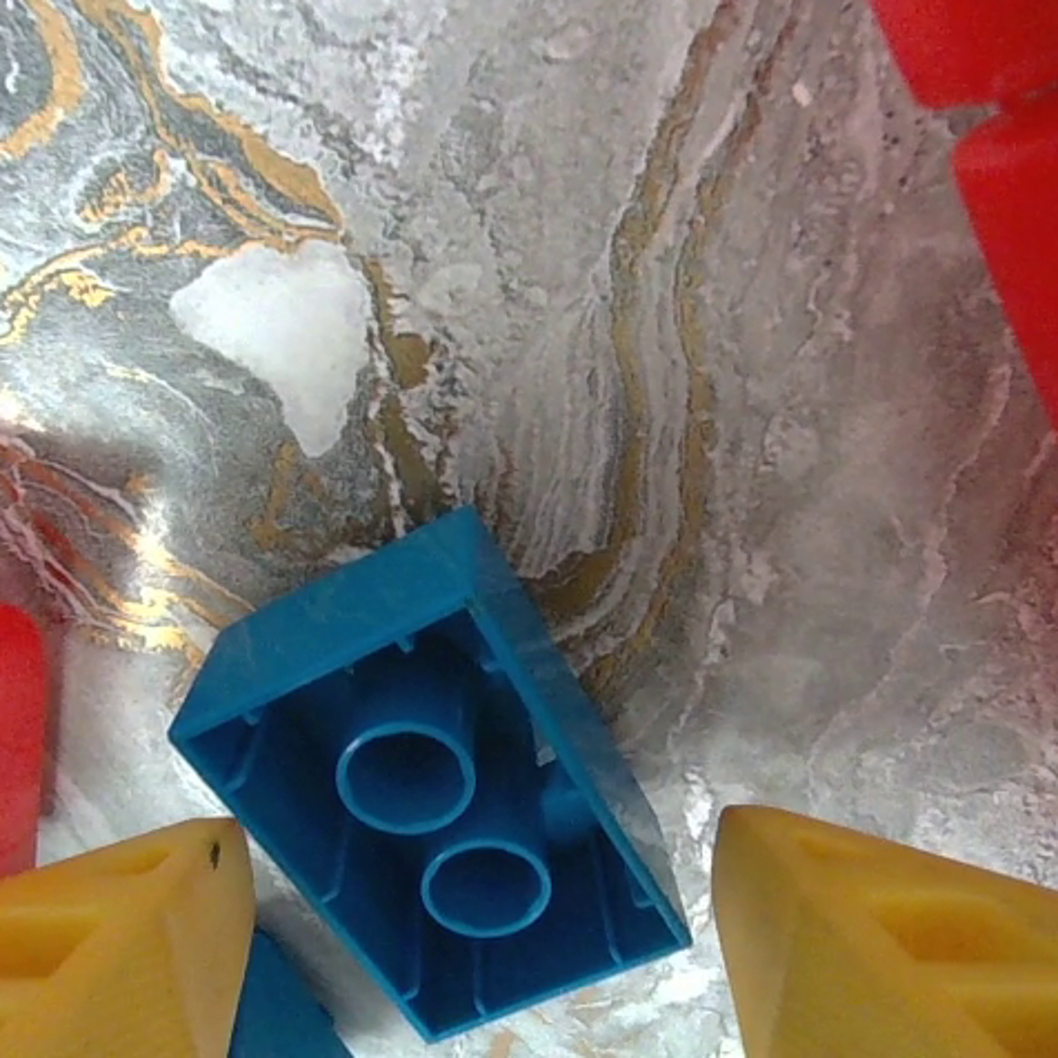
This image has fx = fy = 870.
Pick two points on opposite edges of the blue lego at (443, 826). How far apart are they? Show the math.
True size ≈ 5.0 cm
Edges: (305, 590), (544, 999)
Size in pixels = √((544 − 305)² + (999 − 590)²) = 474 px
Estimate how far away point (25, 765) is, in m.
0.095
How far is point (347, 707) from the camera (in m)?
0.085
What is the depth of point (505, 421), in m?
0.091
